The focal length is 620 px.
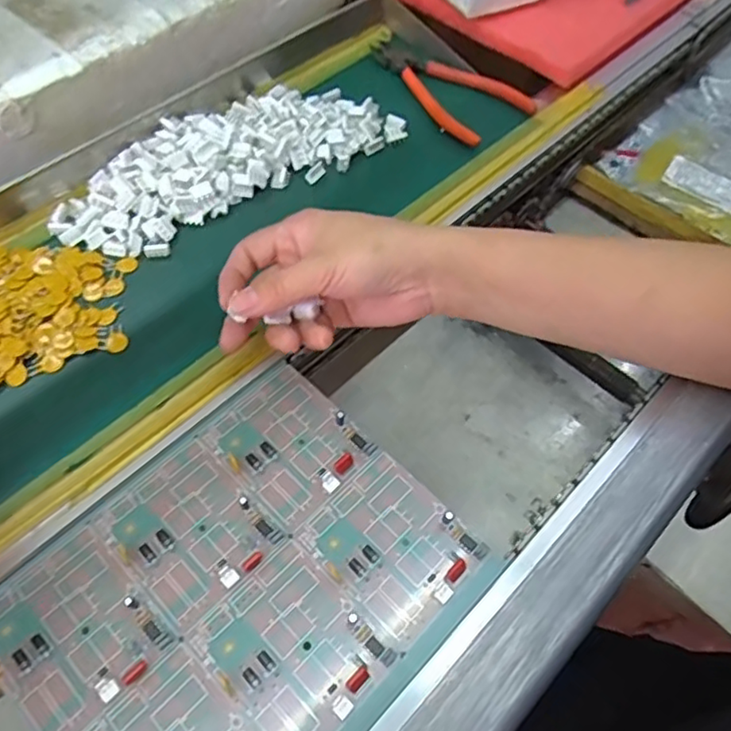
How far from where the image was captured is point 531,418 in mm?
496

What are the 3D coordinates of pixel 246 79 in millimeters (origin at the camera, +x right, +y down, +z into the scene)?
(-98, -236, 514)

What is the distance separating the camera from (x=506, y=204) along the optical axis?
1.602 feet

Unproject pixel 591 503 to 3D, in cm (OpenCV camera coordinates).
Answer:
(12.5, 7.6, 34.3)

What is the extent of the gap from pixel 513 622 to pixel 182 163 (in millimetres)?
363

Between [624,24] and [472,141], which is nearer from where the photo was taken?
[472,141]

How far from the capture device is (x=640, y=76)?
0.549 meters

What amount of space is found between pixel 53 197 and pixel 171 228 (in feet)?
0.305

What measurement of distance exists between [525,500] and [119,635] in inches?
11.29

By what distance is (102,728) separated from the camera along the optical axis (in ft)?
0.949

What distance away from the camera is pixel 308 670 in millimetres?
306

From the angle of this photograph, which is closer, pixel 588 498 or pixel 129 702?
pixel 129 702

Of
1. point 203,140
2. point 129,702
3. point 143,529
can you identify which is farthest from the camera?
point 203,140

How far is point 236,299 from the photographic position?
1.106 feet

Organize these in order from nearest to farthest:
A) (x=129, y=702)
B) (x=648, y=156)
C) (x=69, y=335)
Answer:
(x=129, y=702), (x=69, y=335), (x=648, y=156)

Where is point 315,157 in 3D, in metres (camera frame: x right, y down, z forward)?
(-0.038, -0.156, 0.467)

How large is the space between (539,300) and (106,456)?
10.17 inches

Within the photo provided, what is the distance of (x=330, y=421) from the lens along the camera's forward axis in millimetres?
376

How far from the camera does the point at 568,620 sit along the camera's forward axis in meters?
0.311

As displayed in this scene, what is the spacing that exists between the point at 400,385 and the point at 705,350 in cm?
22.9

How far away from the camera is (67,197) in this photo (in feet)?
1.442

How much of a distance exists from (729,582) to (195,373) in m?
0.494

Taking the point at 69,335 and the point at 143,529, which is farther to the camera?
the point at 69,335
